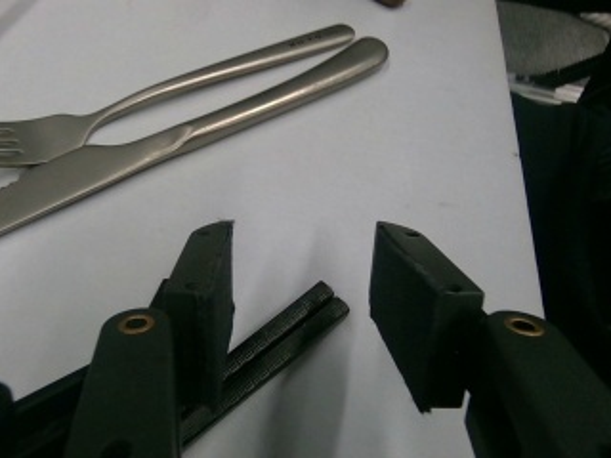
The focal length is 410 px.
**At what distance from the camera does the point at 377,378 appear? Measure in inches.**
4.8 inches, roughly.

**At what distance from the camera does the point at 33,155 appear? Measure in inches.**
5.5 inches, roughly.

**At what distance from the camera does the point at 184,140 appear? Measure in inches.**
6.0 inches, roughly.

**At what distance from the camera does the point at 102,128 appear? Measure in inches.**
6.1 inches, roughly.

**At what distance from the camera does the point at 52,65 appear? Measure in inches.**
6.6 inches, roughly.

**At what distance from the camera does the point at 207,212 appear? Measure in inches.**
5.6 inches, roughly.

